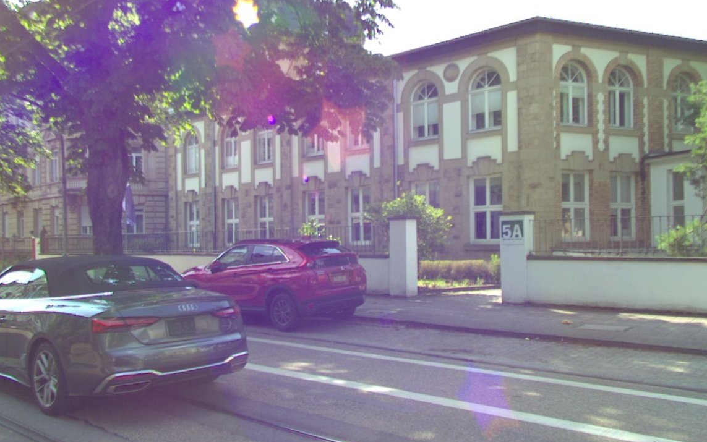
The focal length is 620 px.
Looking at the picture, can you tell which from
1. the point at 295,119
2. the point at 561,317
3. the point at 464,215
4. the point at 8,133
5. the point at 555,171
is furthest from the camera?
the point at 8,133

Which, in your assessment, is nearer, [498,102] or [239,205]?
[498,102]

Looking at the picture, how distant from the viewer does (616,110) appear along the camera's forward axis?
824 inches

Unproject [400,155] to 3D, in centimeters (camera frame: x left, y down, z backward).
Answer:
(-173, -232, -2275)

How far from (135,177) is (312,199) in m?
9.99

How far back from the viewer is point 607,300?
1200cm

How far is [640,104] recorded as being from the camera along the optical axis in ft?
69.0

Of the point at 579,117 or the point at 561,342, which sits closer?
the point at 561,342

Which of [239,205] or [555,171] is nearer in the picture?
[555,171]

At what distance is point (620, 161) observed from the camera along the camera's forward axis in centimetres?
2054

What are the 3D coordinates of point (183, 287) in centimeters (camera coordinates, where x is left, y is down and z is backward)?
(163, 62, -586)

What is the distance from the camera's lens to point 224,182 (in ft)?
96.7

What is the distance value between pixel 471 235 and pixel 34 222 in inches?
1394

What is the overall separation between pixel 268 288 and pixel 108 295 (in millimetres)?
5940

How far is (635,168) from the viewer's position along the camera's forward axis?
20.8 m

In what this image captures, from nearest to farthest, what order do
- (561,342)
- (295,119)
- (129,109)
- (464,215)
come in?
1. (561,342)
2. (295,119)
3. (129,109)
4. (464,215)

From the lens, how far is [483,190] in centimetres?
2357

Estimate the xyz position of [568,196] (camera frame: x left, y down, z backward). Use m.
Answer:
(-7.34, -0.82, -21.37)

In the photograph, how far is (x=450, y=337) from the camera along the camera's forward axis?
1008cm

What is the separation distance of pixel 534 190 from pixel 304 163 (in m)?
10.3

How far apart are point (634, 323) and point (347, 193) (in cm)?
1533

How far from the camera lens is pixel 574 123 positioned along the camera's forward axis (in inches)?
796

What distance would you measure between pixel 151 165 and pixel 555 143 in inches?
1141
